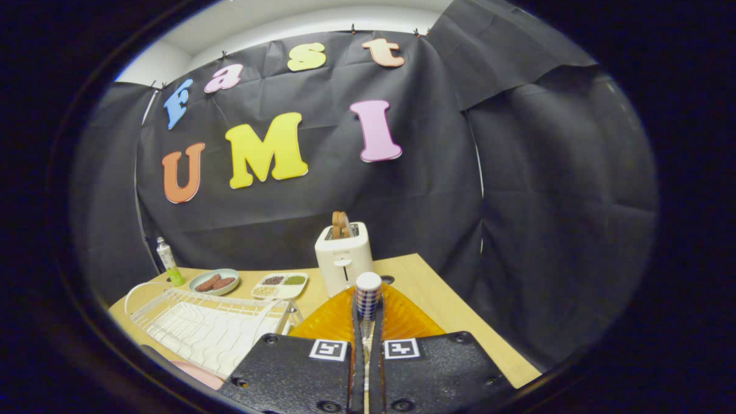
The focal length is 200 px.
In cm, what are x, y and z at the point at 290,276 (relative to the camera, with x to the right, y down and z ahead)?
(-25.5, 26.2, 58.1)

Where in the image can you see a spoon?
(368, 287)

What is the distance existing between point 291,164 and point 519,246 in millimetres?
935

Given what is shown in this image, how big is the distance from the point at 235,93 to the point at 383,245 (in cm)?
108.1

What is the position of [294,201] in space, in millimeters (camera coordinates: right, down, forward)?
(-281, -25, 727)

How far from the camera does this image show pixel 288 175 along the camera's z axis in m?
0.718

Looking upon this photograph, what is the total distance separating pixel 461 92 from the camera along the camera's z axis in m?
0.676

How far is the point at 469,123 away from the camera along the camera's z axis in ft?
2.376

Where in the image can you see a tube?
(168, 262)

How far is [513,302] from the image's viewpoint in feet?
1.770

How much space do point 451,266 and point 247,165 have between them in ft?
3.356

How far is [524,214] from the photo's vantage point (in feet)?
1.726

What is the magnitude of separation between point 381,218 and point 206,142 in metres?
0.902

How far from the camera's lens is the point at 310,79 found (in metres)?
0.691

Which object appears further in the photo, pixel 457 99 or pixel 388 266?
pixel 457 99

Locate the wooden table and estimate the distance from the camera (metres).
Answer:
(442, 301), 0.360 metres

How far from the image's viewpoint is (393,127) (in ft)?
2.427

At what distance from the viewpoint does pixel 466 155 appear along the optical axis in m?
0.739

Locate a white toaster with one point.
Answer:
[344, 259]

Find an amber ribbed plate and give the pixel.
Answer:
[334,321]

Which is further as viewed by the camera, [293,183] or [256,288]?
[293,183]

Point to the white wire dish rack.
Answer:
(209, 327)

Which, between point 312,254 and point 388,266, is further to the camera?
point 312,254
